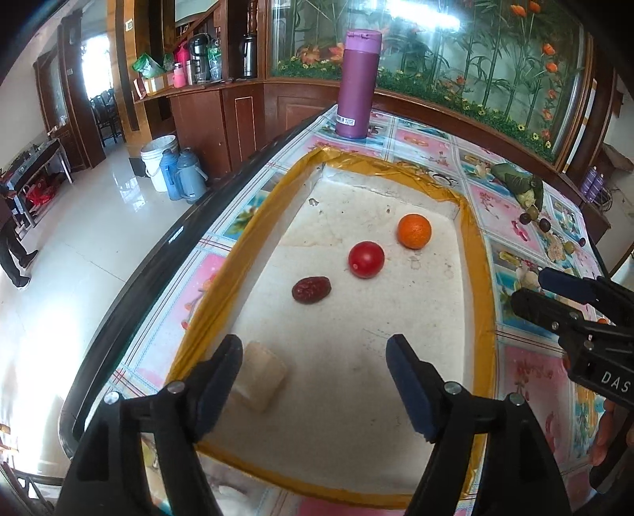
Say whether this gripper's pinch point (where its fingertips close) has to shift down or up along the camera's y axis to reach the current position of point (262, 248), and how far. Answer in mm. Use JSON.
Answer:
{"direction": "up", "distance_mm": 55}

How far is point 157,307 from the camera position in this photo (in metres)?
0.175

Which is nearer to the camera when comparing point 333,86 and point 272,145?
point 272,145

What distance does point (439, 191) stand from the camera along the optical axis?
0.809 feet

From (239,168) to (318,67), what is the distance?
1.127m

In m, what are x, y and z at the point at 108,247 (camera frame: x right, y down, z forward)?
(-1.373, -0.173, 1.200)

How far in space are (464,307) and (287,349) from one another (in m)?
0.158

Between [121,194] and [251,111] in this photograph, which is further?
[121,194]

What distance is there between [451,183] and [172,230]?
40.2cm

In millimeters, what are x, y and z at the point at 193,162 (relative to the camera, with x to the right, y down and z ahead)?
(-730, -673, 1245)

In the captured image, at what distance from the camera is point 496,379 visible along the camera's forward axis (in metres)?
0.149

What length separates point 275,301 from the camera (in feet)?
0.603

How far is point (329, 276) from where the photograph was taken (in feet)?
0.663

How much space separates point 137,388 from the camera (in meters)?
0.130

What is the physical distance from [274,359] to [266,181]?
0.731 ft

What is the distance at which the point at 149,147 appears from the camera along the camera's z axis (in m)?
1.330

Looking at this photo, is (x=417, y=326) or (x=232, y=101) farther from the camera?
(x=232, y=101)

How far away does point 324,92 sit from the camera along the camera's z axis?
3.311ft

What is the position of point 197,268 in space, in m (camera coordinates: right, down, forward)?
(-0.103, -0.005, 0.200)

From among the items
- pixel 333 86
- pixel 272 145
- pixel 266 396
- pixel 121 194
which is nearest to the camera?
pixel 266 396

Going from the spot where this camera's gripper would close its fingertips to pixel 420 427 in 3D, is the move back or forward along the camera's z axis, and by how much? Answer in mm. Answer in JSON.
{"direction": "back", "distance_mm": 66}

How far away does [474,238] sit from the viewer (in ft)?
0.662

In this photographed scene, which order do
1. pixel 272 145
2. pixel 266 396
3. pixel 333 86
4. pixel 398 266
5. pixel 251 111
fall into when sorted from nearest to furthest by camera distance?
pixel 266 396 < pixel 398 266 < pixel 272 145 < pixel 333 86 < pixel 251 111

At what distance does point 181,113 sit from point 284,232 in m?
1.527

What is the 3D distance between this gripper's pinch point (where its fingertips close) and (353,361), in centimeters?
4.8

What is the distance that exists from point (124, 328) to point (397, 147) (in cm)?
48.5

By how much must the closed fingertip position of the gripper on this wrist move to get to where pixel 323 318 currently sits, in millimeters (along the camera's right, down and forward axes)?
(8, -2, 48)
